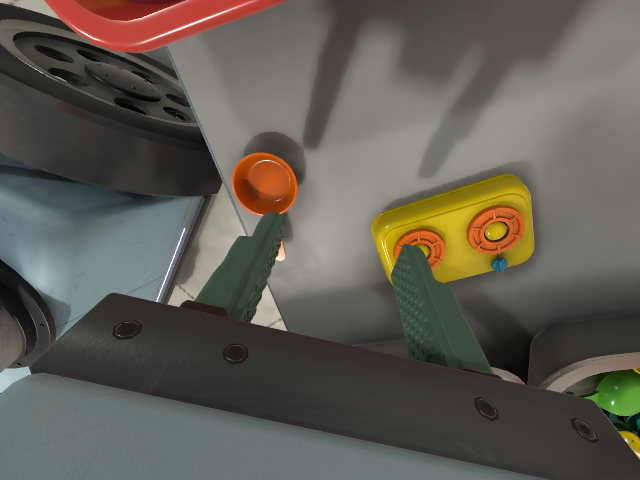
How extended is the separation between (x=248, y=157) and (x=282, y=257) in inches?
2.68

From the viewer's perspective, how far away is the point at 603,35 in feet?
0.47

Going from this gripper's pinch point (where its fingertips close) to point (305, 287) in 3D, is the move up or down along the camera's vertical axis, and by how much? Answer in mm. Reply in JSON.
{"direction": "down", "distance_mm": 33}

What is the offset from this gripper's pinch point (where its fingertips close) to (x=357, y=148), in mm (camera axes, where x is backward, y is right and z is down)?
(-24, 12, -57)

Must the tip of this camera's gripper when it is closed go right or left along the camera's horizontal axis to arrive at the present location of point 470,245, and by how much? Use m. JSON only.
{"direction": "right", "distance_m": 0.080}

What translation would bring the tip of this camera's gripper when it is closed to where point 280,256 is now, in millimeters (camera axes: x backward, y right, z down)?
(-49, -37, 8)

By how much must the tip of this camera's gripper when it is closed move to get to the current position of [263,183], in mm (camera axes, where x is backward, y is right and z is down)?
(-37, -46, -39)

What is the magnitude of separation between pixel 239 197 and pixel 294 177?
37mm

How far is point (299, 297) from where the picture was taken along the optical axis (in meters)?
0.23

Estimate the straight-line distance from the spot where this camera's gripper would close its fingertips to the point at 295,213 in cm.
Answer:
5.7

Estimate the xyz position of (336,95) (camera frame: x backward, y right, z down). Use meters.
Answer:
(-0.164, 0.009, -0.079)

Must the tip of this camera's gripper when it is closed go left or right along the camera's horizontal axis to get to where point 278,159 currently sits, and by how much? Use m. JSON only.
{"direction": "left", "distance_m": 0.034}

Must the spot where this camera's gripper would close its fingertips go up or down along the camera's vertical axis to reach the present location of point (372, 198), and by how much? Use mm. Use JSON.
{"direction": "up", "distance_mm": 29}

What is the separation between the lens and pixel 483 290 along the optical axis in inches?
8.55

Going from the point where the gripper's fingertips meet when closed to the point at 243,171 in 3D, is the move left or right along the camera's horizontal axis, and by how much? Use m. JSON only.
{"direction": "left", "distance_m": 0.057}

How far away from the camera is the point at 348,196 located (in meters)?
0.19

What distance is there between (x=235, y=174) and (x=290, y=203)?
3.6 cm

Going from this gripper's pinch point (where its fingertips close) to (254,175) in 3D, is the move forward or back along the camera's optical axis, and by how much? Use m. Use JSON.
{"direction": "forward", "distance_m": 0.035}

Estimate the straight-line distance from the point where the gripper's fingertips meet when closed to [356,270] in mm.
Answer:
69

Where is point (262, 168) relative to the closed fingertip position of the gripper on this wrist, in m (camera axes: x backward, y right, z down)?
(-0.033, -0.046, -0.047)
